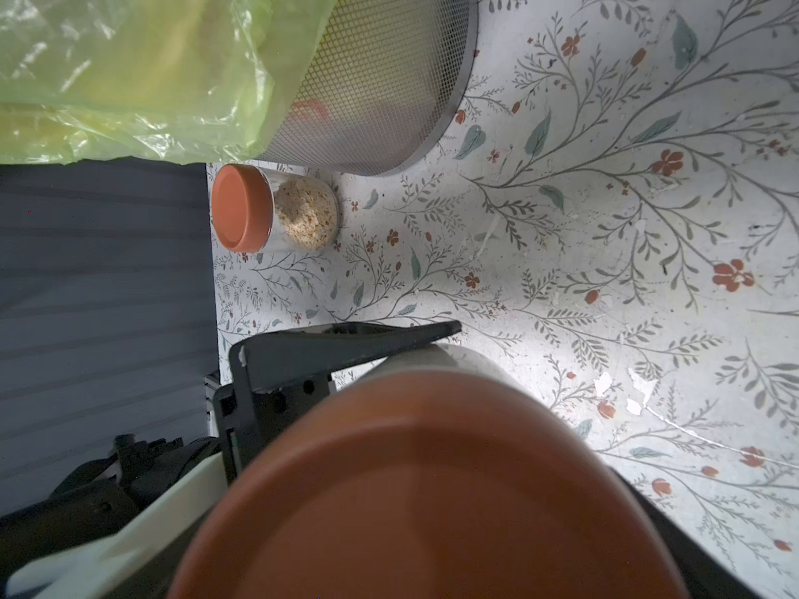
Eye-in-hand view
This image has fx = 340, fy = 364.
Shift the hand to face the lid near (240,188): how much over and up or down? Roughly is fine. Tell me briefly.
That's 19 cm to the left and 3 cm up.
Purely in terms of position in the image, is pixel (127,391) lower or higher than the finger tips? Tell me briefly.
Pixel (127,391) is higher in the image.
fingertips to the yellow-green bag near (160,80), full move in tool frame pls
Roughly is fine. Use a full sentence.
The move is 11 cm to the left, 10 cm up and 9 cm forward.
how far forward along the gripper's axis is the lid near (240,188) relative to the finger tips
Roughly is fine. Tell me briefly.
I'd say 27 cm.
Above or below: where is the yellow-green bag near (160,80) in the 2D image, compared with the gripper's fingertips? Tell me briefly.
In the 2D image, the yellow-green bag near (160,80) is above the gripper's fingertips.
